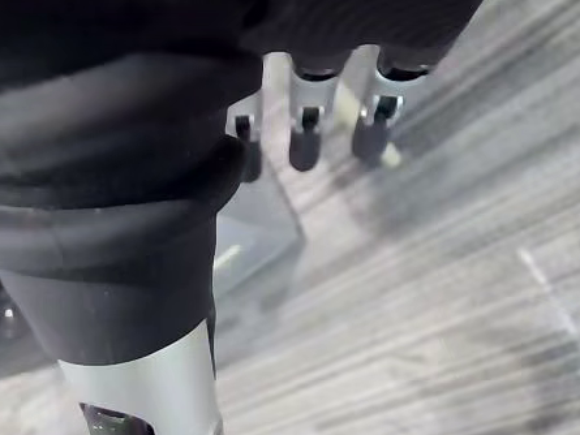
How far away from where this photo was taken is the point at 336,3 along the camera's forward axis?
0.203 feet

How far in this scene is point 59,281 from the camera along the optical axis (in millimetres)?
62

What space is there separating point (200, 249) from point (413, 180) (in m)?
0.586

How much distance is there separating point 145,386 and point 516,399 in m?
0.571

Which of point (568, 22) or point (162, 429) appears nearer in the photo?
point (162, 429)

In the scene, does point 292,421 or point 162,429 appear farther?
point 292,421

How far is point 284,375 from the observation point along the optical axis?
693 millimetres

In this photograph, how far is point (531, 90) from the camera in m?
0.552

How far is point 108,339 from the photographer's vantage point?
7.5 centimetres

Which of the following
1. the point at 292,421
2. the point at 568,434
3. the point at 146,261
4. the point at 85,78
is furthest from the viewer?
the point at 292,421

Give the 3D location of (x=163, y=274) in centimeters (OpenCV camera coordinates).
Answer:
(-2.2, 1.0, 6.9)

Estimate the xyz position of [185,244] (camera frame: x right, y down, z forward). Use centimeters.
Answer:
(-1.8, 0.5, 6.7)

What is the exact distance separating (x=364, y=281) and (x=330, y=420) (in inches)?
8.94

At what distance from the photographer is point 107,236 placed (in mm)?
54

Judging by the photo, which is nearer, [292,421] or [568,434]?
[568,434]

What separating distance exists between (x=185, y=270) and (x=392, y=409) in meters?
0.614

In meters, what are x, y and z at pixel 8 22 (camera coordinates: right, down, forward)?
(-0.028, -0.019, 0.036)

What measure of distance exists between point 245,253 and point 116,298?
1.885ft

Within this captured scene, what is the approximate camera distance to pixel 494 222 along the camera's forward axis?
1.833ft

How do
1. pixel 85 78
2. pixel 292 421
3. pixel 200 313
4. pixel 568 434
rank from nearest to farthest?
1. pixel 85 78
2. pixel 200 313
3. pixel 568 434
4. pixel 292 421

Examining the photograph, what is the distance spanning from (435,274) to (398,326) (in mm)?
96

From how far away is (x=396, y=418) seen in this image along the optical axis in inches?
23.35

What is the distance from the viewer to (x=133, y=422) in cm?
10.3
